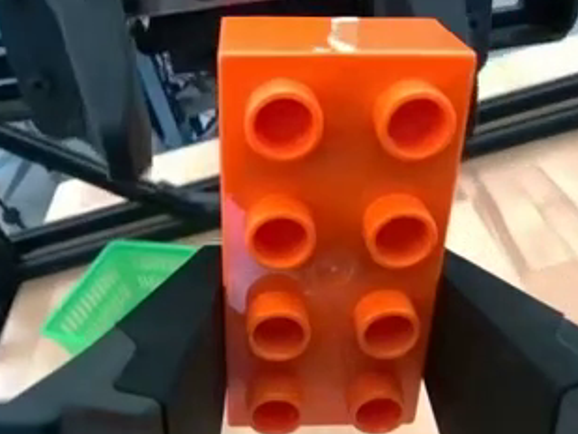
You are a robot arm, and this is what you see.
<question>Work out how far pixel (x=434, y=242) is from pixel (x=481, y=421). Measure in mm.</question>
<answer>23mm.</answer>
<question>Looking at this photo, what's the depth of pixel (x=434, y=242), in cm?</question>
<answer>8.2cm.</answer>
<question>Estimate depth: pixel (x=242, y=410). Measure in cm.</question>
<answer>9.9cm.</answer>
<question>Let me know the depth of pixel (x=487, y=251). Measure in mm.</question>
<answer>509mm.</answer>
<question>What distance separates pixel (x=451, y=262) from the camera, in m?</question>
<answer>0.097m.</answer>
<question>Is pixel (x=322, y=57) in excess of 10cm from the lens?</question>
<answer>No.</answer>
